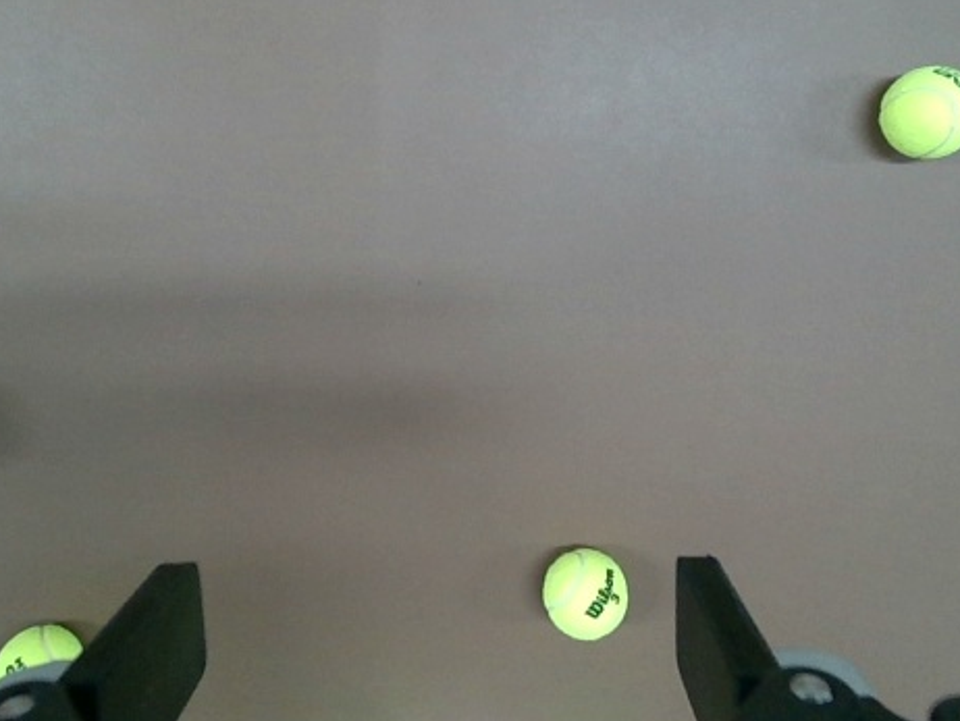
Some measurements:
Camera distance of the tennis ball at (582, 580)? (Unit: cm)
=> 62.8
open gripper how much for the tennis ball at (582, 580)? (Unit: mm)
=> 65
